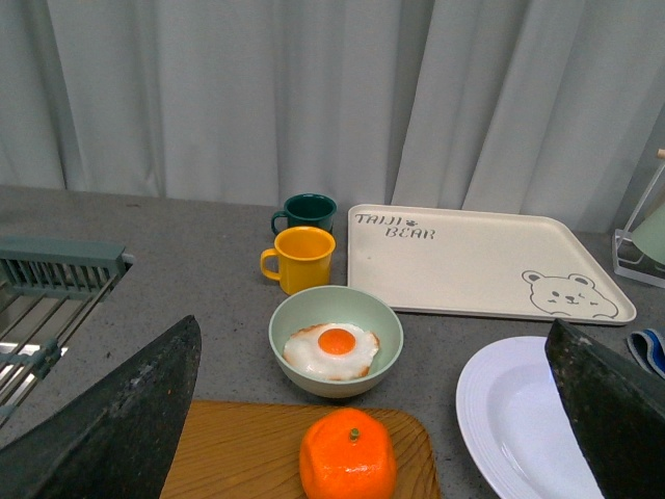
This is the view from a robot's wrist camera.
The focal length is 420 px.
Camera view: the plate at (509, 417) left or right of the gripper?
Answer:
right
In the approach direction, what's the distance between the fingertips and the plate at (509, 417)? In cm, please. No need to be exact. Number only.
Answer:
19
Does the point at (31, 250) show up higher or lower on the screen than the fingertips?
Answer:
higher
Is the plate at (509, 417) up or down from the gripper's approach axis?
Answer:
down
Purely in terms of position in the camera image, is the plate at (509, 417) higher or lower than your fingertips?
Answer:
lower
